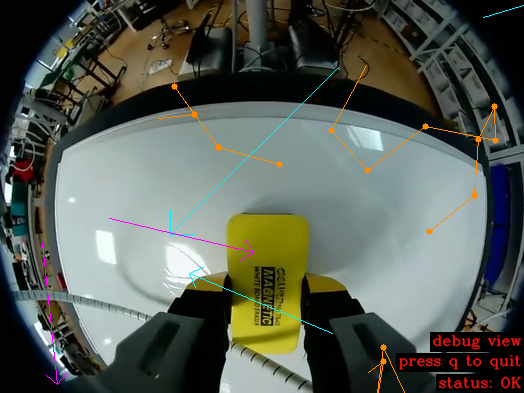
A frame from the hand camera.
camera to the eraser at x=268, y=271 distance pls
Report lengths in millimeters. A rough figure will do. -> Roughly 90 mm.
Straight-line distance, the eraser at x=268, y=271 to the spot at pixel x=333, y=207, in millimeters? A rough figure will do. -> Roughly 71 mm.
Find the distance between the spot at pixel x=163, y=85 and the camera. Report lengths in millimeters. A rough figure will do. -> Roughly 141 mm.
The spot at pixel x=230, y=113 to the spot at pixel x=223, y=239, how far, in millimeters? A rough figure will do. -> Roughly 103 mm.
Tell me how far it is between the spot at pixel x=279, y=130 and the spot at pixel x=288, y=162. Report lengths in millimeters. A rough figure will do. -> Roughly 28 mm.
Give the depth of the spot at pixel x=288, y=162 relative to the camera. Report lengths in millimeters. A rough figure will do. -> Roughly 129 mm.
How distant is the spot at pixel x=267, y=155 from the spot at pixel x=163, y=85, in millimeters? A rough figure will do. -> Roughly 155 mm.
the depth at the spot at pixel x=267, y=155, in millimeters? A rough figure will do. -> Roughly 130 mm.
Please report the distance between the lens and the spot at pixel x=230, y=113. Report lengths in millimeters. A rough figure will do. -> Roughly 132 mm.
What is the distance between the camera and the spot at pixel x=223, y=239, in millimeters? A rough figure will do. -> Roughly 128 mm.
